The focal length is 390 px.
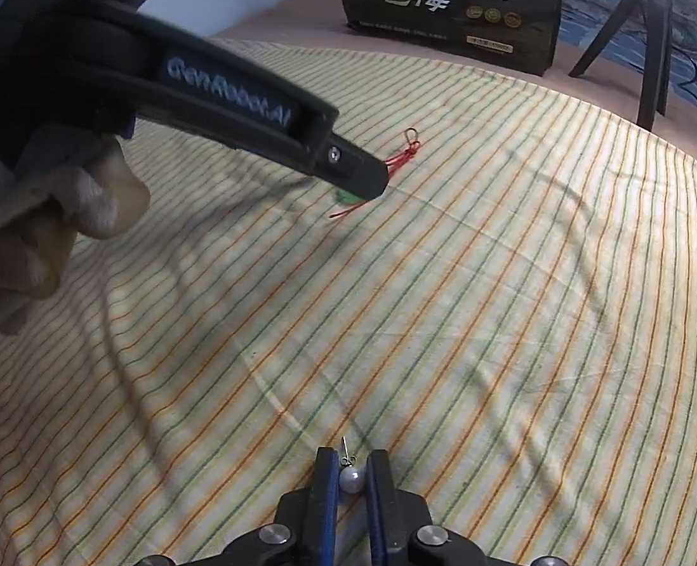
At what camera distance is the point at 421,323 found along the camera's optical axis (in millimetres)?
145

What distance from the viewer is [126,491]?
4.38 inches

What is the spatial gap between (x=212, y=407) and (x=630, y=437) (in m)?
0.157

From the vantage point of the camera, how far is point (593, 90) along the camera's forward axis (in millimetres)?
314

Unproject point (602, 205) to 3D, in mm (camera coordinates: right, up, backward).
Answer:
(141, 50, -184)

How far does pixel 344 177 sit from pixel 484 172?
0.094m

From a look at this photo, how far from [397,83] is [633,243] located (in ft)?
0.693

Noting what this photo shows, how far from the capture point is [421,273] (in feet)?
0.522

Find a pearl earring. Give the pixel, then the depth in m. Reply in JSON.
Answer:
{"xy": [352, 478], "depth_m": 0.108}

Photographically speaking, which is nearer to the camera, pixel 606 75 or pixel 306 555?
pixel 306 555

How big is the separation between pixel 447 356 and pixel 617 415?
0.233 feet

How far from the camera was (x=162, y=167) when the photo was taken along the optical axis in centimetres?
23.7

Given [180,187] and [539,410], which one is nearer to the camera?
[539,410]

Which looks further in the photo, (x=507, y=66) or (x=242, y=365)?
(x=507, y=66)

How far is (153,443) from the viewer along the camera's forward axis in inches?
4.83

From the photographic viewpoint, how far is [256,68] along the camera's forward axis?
80 mm

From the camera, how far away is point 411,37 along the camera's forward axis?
36.8 centimetres

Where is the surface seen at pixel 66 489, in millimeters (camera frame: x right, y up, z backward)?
(-116, -77, -111)
